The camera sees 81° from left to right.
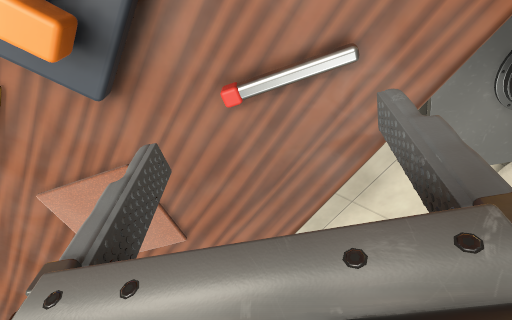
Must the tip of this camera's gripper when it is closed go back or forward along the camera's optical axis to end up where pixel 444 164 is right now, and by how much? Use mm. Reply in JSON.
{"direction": "back", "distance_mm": 63}

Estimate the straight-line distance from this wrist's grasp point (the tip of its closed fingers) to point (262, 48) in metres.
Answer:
0.087

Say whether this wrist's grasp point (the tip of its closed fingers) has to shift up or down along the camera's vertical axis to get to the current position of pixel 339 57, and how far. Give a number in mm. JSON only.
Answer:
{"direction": "up", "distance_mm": 56}

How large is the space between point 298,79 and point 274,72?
0.018 metres

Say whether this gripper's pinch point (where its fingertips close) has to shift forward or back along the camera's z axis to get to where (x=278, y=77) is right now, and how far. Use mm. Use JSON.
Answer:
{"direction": "forward", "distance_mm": 57}

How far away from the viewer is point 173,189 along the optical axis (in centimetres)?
29.1

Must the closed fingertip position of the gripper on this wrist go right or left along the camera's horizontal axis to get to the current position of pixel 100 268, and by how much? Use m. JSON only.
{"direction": "left", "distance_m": 0.044}

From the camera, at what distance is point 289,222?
1.029ft

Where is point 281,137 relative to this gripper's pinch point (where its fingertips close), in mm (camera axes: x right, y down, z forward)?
(17, -6, 99)

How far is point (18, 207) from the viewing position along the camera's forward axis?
1.024 ft

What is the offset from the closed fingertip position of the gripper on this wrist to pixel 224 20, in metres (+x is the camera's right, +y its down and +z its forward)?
(-0.025, -0.080, 0.047)

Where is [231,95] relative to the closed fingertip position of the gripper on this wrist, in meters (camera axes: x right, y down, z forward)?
(-0.022, -0.034, 0.064)

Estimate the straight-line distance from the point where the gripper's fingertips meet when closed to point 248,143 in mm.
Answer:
105

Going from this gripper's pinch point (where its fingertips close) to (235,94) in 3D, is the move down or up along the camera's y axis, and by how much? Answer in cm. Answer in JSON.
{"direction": "up", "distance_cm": 3.5}

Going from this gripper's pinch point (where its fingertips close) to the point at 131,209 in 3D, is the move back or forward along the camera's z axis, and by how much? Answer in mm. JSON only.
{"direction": "back", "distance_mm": 28}

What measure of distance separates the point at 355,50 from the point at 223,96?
3.74 inches

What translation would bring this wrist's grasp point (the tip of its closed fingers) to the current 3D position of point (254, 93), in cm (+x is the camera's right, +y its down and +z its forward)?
(-0.5, -3.6, 6.4)

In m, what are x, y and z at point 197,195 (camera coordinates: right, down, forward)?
(-0.057, 0.035, 0.295)

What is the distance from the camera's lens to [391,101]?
12.8 centimetres
